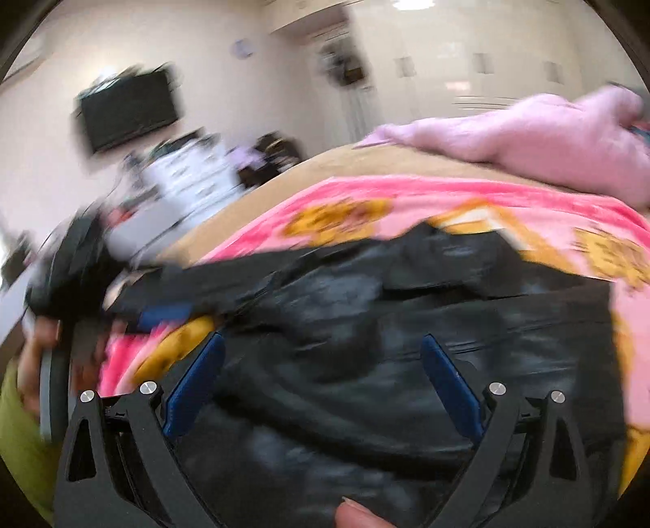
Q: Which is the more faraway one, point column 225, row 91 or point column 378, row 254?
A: point column 225, row 91
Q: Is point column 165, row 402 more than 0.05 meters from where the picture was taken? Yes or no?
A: yes
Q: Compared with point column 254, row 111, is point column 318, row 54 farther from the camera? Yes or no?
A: yes
